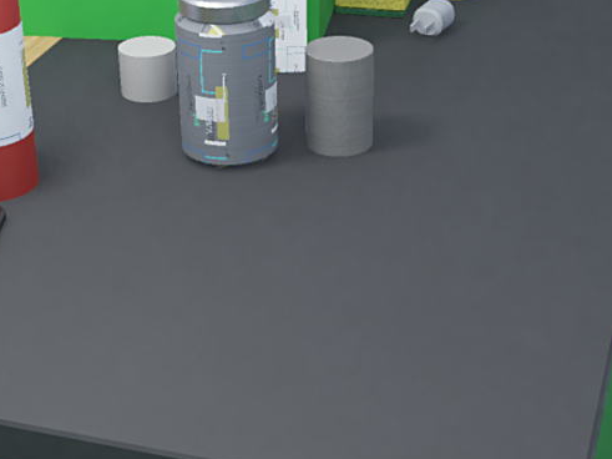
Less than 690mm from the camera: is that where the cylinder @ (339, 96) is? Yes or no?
No
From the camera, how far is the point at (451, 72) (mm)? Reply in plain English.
About 1103mm from the camera.
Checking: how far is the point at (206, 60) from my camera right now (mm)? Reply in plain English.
Its depth is about 912mm.
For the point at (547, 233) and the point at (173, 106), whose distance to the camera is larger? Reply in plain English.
The point at (173, 106) is farther.
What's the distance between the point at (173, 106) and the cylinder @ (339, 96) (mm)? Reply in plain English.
Straight line: 162mm.
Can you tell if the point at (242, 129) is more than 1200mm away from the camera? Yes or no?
No
